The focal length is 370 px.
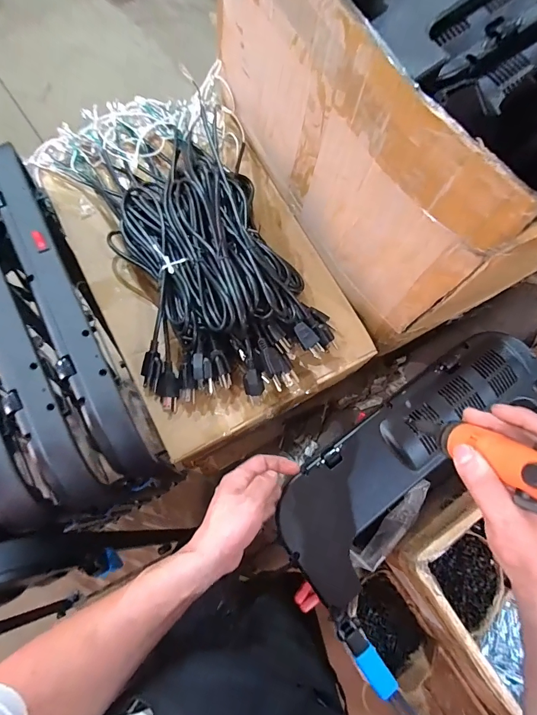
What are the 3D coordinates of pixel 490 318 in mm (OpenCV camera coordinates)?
(392, -68, 675)

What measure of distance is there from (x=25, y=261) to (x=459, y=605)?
0.85 metres

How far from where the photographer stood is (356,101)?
1.287 ft

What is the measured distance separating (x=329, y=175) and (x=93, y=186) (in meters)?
0.39

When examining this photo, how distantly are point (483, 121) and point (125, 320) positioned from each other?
494 millimetres

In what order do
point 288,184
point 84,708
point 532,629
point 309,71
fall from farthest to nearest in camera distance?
point 288,184, point 309,71, point 84,708, point 532,629

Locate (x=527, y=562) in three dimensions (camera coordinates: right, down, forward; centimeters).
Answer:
(20.3, 16.1, 29.8)

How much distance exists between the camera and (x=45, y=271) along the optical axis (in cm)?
43.2

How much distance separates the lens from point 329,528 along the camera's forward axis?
517 millimetres

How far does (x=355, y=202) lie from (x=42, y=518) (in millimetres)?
541

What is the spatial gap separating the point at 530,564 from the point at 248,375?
333 millimetres

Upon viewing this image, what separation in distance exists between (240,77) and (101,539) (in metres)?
0.74

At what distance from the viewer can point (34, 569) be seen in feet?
1.31

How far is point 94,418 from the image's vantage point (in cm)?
39.7

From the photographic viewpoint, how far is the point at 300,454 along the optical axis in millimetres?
586

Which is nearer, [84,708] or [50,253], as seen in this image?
[84,708]

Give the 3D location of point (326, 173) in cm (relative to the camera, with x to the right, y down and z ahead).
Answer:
(7.5, -24.0, 49.5)

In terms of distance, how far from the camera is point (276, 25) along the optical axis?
44.9 centimetres

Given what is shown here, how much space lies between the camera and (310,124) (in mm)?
478

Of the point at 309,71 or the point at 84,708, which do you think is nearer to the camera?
the point at 84,708

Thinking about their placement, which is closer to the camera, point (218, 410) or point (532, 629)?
point (532, 629)

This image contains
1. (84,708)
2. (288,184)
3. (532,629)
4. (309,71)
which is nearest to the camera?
(532,629)

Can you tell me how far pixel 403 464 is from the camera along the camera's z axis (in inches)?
21.47
